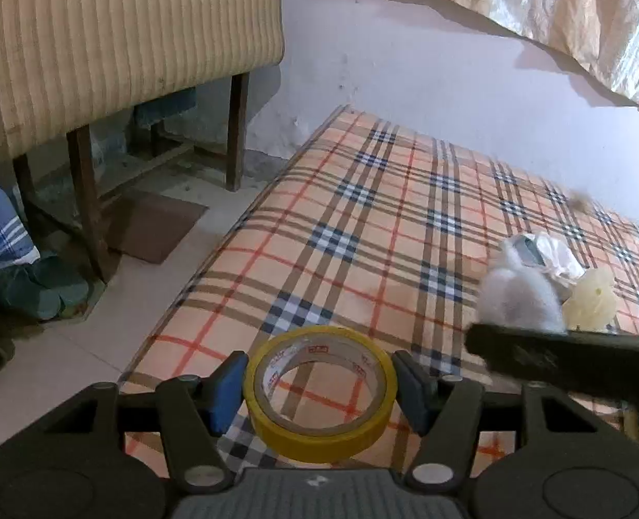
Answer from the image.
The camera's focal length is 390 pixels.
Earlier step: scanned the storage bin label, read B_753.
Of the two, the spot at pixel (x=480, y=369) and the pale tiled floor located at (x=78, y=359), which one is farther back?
the pale tiled floor located at (x=78, y=359)
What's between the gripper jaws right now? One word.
Tape
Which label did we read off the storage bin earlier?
The storage bin label read B_753.
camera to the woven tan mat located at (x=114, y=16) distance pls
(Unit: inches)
18.1 inches
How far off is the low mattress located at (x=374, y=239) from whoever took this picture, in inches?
14.0 inches
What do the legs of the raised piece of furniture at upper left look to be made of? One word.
Wood
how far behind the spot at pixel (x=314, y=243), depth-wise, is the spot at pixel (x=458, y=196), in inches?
5.1 inches
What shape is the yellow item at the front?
It's a round ring with an open center.
